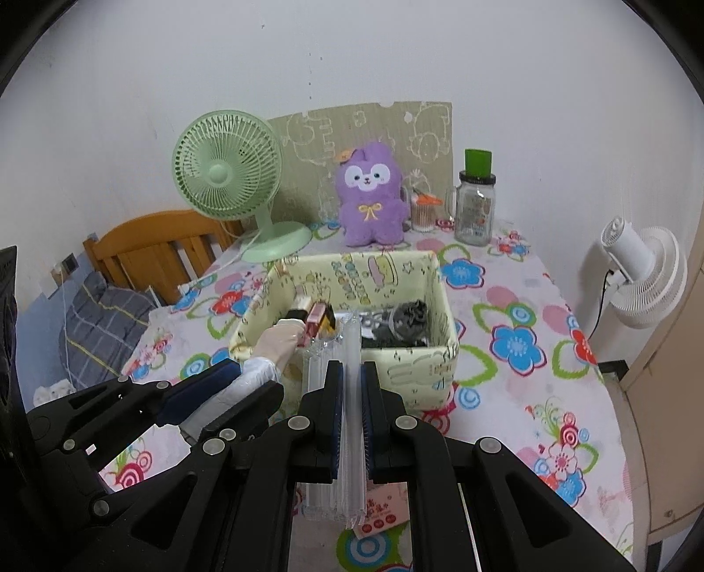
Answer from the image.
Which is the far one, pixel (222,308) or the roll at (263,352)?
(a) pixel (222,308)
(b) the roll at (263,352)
a
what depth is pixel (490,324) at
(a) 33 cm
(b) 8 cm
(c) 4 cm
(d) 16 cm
a
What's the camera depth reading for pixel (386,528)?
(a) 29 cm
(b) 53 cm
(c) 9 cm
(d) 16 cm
d
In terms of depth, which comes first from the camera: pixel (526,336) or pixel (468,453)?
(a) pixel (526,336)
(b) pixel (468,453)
b
